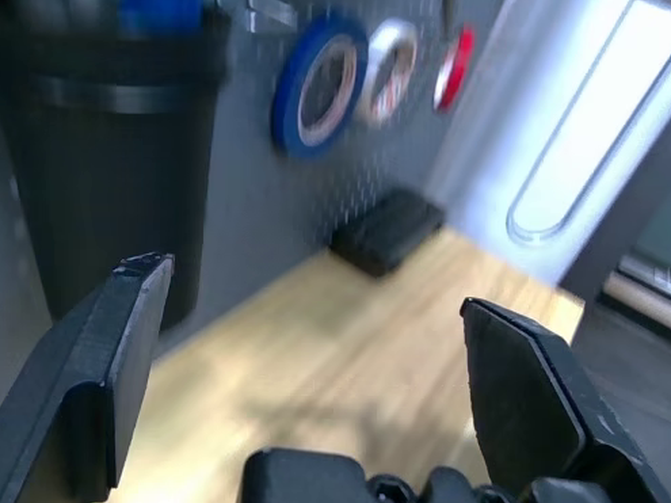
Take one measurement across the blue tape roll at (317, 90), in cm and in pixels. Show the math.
True span ≈ 10.9 cm
Endpoints: (296, 156), (343, 16)
Apparent span = sqrt((343 - 296)^2 + (156 - 16)^2) = 148 px
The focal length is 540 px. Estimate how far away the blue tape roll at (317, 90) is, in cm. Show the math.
Depth = focal length * true span / apparent span = 540 * 10.9 / 148 = 39.8 cm
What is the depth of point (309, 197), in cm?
51.2
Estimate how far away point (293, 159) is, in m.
0.450
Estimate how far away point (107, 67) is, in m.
0.155
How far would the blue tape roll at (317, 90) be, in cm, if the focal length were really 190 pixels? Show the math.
Depth = focal length * true span / apparent span = 190 * 10.9 / 148 = 14.0 cm
